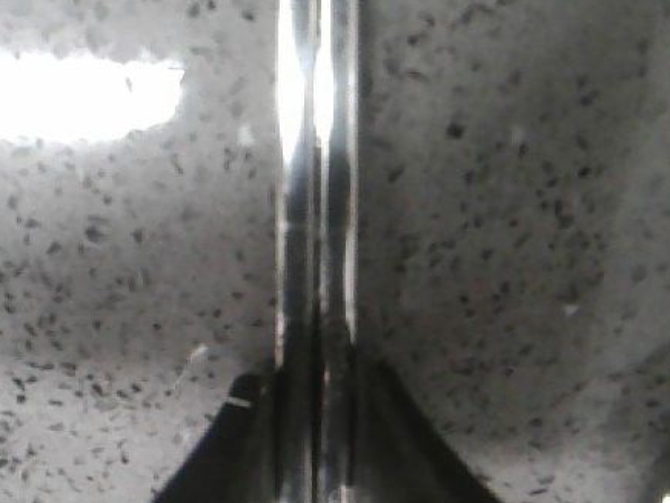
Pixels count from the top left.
Prompt: Of the speckled grey stone counter at (19, 336) and the point at (636, 493), which is a longer way from the camera?
Response: the point at (636, 493)

Prompt: Not the pixel distance, the real one: how far is the point at (629, 228) from the speckled grey stone counter at (19, 336)?
Response: roughly 95 mm

Prompt: Let me know the depth of the point at (606, 60).
Response: roughly 106 mm

Prompt: depth from camera for the point at (231, 136)
Response: roughly 106 mm

Prompt: Estimate how far from the lens the point at (182, 302) is.
Response: roughly 116 mm

Prompt: camera to the point at (629, 228) distance pls
Response: roughly 117 mm

Prompt: How far is the point at (171, 193) from me, looking through this camera?
Response: roughly 109 mm

Prompt: From the camera, how far is the point at (229, 437)?
Response: roughly 92 mm

